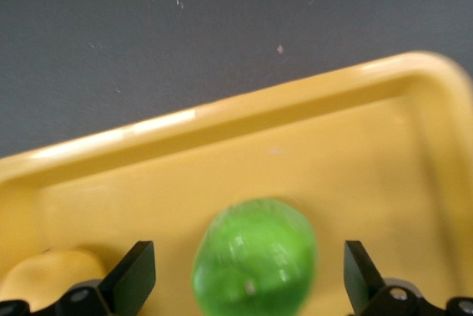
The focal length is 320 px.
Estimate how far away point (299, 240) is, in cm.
18.9
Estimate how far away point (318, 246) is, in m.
0.235
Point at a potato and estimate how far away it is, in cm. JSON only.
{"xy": [44, 275], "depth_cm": 19.1}
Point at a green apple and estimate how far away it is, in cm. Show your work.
Position in the image: (254, 275)
Opposite edges: (200, 245), (309, 289)
Apparent size = sqrt((309 - 200)**2 + (289 - 245)**2) = 118 px
Physical size ~ 6.9 cm
Depth = focal length * physical size / apparent size = 320 * 6.9 / 118 = 18.7 cm
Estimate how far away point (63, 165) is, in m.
0.219
